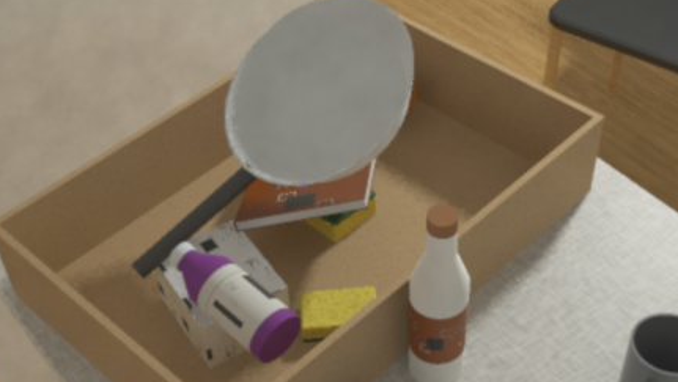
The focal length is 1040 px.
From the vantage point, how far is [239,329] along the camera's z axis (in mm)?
1039

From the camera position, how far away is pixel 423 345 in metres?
1.068

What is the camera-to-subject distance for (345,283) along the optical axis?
1.221 m

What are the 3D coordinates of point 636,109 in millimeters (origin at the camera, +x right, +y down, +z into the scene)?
(769, -211, 2712)

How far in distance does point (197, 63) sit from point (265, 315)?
804 mm

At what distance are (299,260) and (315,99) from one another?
193mm

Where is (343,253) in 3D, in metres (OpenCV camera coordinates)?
(0.006, 0.076, 1.256)

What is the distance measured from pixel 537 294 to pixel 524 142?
9.36 inches

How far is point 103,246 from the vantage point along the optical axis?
1.283 meters

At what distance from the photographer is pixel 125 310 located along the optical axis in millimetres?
1205

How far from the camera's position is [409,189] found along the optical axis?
1.334m

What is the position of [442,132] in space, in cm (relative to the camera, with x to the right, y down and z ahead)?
(14.0, -7.8, 141.2)

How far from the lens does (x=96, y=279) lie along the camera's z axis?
48.93 inches

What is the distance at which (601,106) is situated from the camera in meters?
2.727

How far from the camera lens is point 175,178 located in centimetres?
133.3
